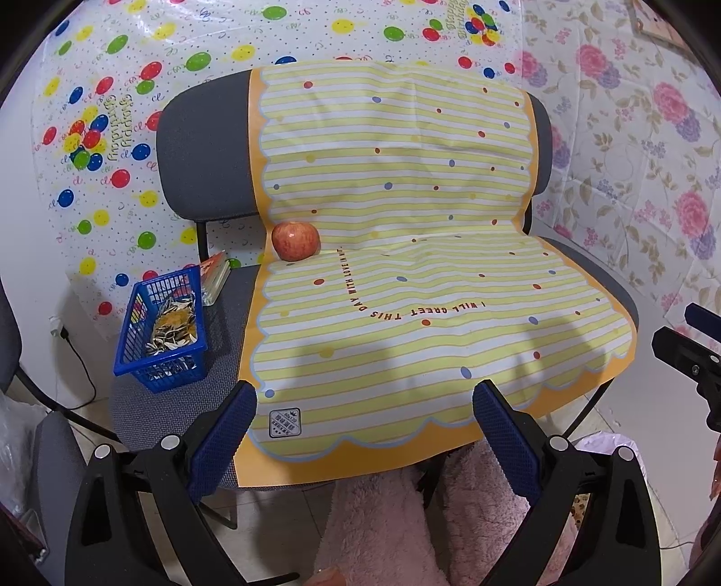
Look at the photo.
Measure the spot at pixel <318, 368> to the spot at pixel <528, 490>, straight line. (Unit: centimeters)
Around 23.0 cm, point to point.
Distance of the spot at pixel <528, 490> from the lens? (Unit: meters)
0.056 m.
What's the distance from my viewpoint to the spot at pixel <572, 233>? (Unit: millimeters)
626 mm or so.
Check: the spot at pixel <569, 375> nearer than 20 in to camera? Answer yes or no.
yes
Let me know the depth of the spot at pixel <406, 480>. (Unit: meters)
Roughly 0.317 m from the viewpoint.
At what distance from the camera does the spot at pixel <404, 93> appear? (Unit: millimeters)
Roughly 368 mm.
